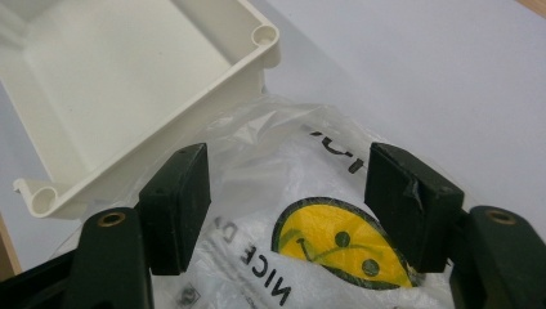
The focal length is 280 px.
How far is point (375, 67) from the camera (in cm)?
25.7
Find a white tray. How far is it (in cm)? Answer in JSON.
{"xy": [121, 68], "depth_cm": 29.2}
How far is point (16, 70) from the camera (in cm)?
29.3
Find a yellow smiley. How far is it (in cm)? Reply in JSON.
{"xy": [326, 234], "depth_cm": 21.6}
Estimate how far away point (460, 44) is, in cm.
25.3
